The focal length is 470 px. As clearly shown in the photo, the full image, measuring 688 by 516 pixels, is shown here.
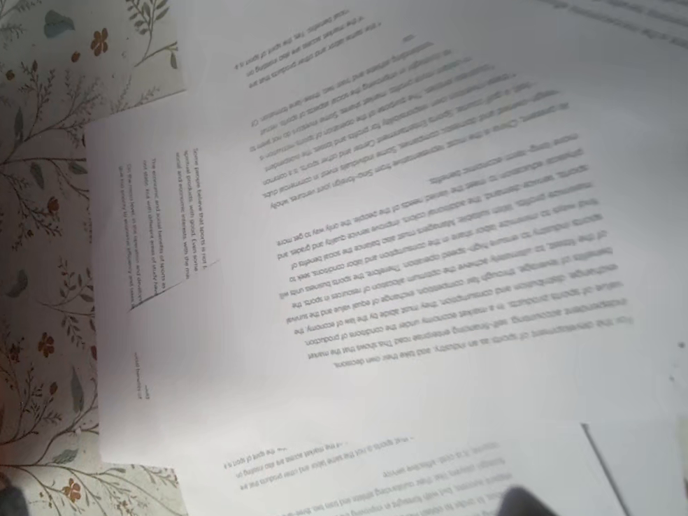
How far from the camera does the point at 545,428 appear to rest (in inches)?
8.51

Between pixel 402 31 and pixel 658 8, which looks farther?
pixel 402 31

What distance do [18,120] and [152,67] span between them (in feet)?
0.419

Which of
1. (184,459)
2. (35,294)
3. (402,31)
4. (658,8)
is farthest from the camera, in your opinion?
(35,294)

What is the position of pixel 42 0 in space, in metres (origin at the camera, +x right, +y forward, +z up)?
(-0.216, 0.301, 0.173)

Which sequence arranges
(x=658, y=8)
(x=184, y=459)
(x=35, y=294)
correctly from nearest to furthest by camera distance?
(x=658, y=8), (x=184, y=459), (x=35, y=294)

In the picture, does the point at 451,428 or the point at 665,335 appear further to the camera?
the point at 451,428

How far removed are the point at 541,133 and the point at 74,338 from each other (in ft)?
0.972

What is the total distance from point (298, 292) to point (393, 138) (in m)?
0.087

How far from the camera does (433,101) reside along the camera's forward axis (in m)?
0.225

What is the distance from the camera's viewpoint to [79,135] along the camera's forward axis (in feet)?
0.961

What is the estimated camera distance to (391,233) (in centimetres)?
23.3

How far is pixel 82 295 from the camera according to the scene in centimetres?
29.6

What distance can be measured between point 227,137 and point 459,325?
152 millimetres

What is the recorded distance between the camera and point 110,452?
11.39 inches

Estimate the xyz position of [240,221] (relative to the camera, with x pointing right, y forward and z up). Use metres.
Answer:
(-0.060, 0.257, 0.019)

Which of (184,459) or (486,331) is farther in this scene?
(184,459)

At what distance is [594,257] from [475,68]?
0.294 feet

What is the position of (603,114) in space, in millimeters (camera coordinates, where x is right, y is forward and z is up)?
(100, 207, 54)

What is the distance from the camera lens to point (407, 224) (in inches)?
9.05

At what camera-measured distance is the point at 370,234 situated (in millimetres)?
235

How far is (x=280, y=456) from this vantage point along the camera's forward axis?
0.832 feet

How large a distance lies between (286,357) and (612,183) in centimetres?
16.2
